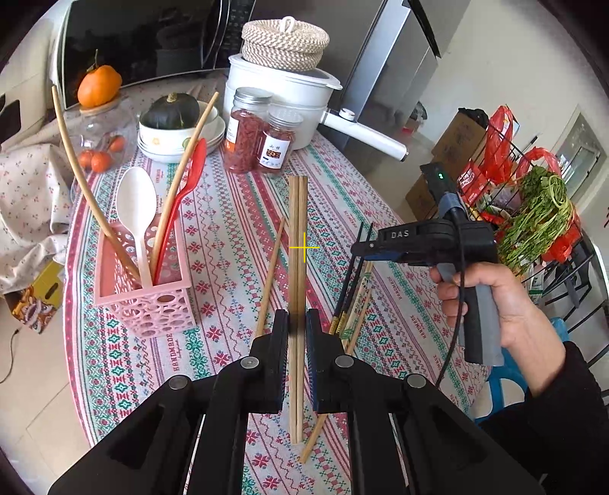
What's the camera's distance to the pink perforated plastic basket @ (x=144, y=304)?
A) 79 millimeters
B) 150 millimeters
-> B
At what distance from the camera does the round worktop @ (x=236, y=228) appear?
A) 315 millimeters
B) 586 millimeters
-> A
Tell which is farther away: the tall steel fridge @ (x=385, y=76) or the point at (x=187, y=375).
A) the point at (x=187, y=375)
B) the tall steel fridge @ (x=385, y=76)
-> B
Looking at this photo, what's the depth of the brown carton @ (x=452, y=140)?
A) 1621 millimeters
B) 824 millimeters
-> B
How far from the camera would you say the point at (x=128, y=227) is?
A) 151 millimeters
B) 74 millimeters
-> A
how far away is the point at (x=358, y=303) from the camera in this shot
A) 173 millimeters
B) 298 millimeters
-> B
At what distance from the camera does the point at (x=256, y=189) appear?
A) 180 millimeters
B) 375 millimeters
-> B
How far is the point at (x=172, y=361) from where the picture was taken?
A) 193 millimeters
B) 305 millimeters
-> A
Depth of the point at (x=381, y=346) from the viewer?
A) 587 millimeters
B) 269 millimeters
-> B
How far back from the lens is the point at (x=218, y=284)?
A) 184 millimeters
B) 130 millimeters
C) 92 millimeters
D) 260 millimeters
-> D
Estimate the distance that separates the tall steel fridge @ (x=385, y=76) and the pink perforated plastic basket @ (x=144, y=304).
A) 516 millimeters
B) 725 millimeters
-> B
